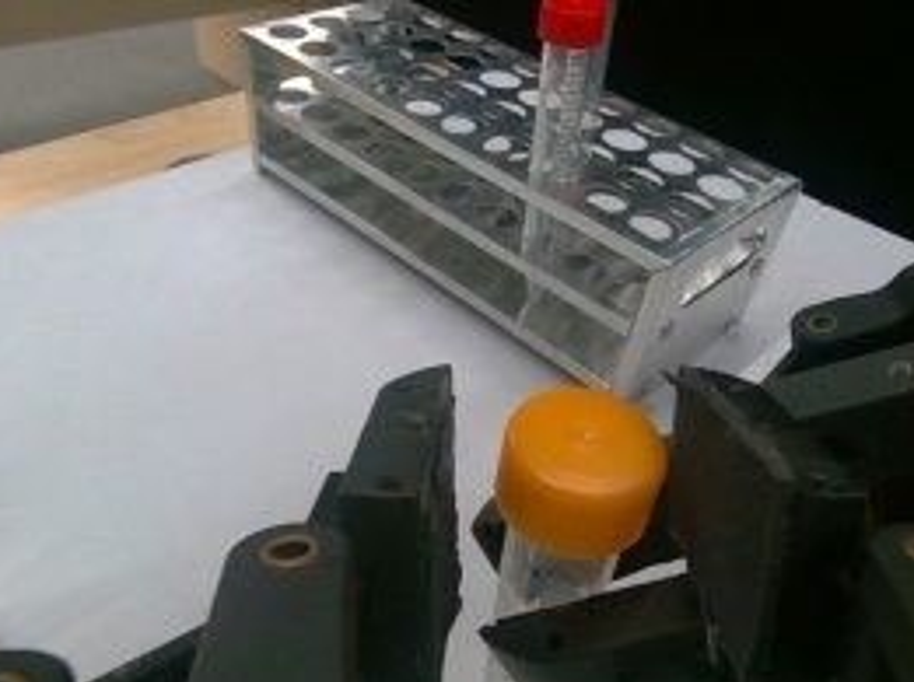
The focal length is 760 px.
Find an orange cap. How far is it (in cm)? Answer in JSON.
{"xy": [583, 466], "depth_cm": 9.1}
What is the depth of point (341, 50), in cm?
34.5
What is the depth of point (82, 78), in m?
1.988
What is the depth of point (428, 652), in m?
0.084
